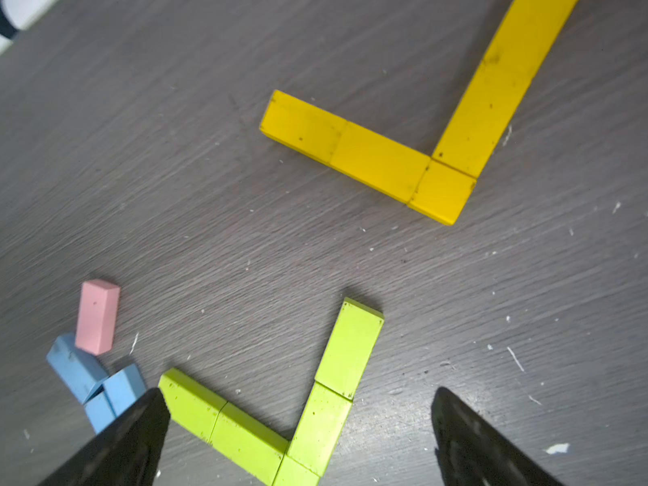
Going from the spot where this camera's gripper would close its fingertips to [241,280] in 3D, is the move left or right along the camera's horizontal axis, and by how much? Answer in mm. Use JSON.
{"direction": "left", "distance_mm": 66}

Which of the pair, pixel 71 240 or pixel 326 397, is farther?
pixel 71 240

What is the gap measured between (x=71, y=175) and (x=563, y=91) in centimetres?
42.5

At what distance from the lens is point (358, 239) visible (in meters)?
0.21

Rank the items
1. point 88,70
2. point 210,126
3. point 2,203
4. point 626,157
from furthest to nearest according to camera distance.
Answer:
point 2,203 → point 88,70 → point 210,126 → point 626,157

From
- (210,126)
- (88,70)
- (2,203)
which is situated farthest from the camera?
(2,203)

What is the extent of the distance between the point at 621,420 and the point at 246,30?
1.195 ft

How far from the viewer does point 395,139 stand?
201 millimetres

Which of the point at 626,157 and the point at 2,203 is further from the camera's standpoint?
the point at 2,203

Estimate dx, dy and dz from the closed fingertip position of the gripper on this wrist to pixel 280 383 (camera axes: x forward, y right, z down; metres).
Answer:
(0.129, -0.030, 0.058)

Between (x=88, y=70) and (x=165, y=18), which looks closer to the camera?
(x=165, y=18)

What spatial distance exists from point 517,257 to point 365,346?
0.375ft

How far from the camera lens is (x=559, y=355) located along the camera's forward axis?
0.18 m

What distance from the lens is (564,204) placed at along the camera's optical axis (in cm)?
18.2

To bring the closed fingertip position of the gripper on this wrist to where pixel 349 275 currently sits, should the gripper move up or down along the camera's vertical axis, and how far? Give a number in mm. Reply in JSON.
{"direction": "up", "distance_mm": 28}

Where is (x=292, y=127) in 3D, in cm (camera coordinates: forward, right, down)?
(20.2, -2.4, -8.0)

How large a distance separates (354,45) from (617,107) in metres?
0.17

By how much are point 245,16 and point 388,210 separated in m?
0.19

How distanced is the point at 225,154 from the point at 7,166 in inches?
11.40

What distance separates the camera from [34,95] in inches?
10.93

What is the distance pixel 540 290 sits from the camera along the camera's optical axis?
185 mm

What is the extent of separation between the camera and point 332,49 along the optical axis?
0.686 ft

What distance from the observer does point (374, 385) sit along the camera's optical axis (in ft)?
0.68

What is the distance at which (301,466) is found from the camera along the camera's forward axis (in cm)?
20.5

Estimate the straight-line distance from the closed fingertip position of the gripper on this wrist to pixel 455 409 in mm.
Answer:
47

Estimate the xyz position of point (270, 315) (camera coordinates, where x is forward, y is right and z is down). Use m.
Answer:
(0.225, -0.046, 0.057)

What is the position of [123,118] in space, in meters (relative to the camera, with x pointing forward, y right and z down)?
(0.252, -0.197, -0.113)
